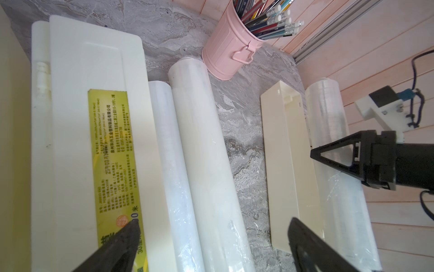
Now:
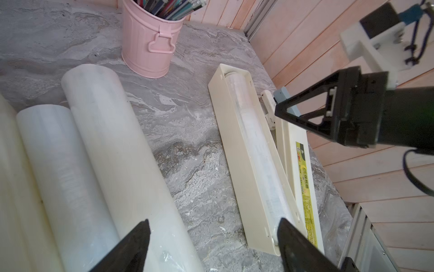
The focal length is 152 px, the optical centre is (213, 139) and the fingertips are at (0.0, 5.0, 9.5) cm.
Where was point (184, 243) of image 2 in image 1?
[240, 221]
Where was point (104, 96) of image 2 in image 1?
[200, 86]
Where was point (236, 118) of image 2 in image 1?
[286, 132]
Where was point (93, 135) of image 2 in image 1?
[188, 114]
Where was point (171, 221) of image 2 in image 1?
[234, 200]
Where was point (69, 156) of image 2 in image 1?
[171, 125]
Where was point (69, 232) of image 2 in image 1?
[167, 182]
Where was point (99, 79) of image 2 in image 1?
[197, 72]
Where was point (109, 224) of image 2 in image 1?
[188, 186]
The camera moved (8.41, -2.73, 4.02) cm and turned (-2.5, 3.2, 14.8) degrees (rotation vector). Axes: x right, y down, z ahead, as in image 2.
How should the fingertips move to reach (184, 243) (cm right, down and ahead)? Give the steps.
Same point in image 1: (240, 221)
Lens distortion: small
With the camera's turn undone = (240, 221) rotated by (2.5, -3.2, -14.8) degrees = (249, 204)
Disparity in x = 249 - 184 = 65 px
Pixels from centre = 249 - 213 = 36 px
Depth = (focal length * move right - pixels from centre * move ahead) / disparity = (152 * 8.41 - 36 * 4.02) / 65 = (1278.32 - 144.72) / 65 = 1133.6 / 65 = 17.4 cm
Right of the camera ~ -3.2 cm
Down from the camera ~ 11.1 cm
Offset = (right, down, depth) - fingertips = (-3.2, 11.1, 17.4) - (0.0, 5.0, 9.5) = (-3.2, 6.1, 7.9) cm
Between the fingers? no
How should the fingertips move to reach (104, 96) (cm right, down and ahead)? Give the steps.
Same point in image 1: (200, 86)
Lens distortion: small
With the camera's turn undone = (200, 86) rotated by (2.5, -3.2, -14.8) degrees = (177, 84)
Disparity in x = 177 - 104 = 73 px
Pixels from centre = 177 - 213 = -36 px
Depth = (focal length * move right - pixels from centre * move ahead) / disparity = (152 * 8.41 - (-36) * 4.02) / 73 = (1278.32 - (-144.72)) / 73 = 1423.04 / 73 = 19.5 cm
Right of the camera ~ -13.9 cm
Down from the camera ~ -5.2 cm
Offset = (right, down, depth) - fingertips = (-13.9, -5.2, 19.5) - (0.0, 5.0, 9.5) = (-13.9, -10.2, 10.0) cm
Between the fingers? no
